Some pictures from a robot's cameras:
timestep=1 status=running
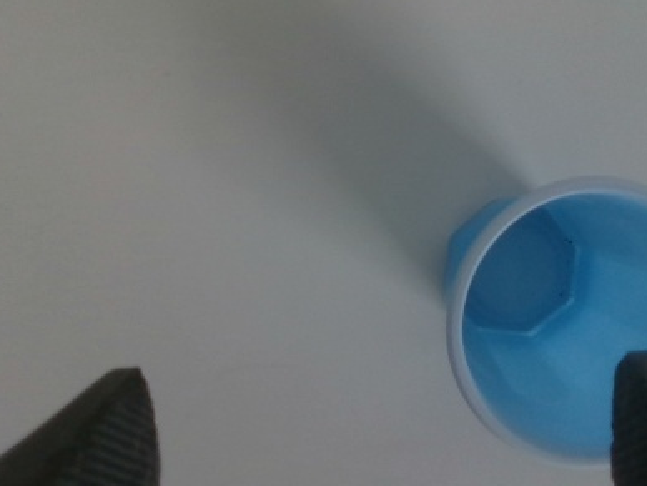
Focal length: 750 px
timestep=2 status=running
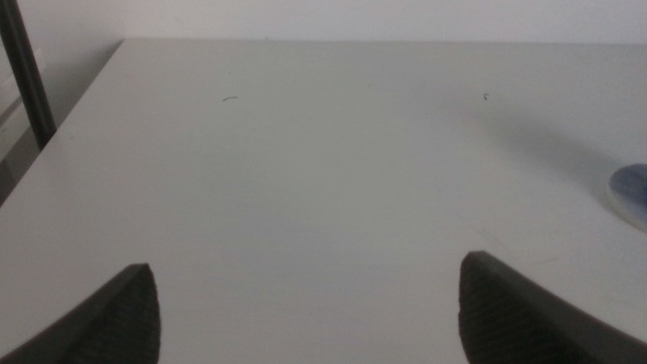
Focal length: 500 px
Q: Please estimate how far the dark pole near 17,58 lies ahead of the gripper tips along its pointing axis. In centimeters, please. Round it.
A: Roughly 31 cm ahead of the tips.
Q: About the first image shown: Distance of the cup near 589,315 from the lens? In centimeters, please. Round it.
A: About 24 cm from the camera.
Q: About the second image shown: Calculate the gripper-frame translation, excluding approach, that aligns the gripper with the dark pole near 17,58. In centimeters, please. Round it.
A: Just 23 cm to the left and 0 cm up.
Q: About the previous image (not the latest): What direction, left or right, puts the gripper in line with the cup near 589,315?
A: I'd say right.
